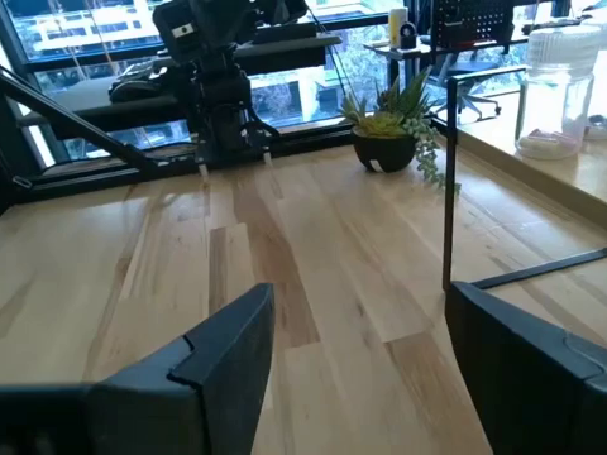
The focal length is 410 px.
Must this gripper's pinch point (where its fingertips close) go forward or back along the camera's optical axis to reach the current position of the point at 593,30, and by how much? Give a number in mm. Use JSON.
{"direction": "forward", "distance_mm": 81}

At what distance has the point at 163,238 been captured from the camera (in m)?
0.51

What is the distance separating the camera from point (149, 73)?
106.6 centimetres

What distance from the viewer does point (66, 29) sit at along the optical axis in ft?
10.24

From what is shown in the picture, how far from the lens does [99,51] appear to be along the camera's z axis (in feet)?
10.47

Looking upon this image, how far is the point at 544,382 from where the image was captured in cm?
6.5

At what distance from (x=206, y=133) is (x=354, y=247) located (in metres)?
0.38

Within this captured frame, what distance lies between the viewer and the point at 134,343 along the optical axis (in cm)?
35.2

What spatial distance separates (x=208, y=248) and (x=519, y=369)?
0.43m

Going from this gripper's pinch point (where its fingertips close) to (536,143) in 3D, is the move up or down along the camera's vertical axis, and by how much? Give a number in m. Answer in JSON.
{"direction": "up", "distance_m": 0.064}

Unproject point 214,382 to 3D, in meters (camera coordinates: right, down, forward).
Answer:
(-0.014, 0.024, 0.064)

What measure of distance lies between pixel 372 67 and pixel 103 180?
277.6cm

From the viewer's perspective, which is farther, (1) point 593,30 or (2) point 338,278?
(2) point 338,278

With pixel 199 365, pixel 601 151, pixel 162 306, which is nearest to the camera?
pixel 199 365

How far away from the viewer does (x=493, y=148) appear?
0.24 metres

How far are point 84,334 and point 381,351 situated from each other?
260 millimetres

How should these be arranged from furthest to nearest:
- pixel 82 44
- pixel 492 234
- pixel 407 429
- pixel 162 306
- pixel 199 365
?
1. pixel 82 44
2. pixel 492 234
3. pixel 162 306
4. pixel 407 429
5. pixel 199 365

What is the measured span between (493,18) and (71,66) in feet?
9.87

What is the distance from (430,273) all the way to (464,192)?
183 millimetres

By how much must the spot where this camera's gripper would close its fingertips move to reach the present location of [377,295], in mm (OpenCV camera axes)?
(50, 42, 257)

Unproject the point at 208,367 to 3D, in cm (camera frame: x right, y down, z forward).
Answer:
(-1.5, 2.1, 6.4)

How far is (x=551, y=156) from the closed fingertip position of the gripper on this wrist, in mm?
167

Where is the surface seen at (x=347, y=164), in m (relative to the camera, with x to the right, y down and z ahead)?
(0.071, -0.100, 0.653)

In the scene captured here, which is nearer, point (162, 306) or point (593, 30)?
point (593, 30)

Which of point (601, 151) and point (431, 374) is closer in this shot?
point (601, 151)

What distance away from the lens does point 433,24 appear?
219.8cm

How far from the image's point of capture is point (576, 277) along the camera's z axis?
34.7 centimetres
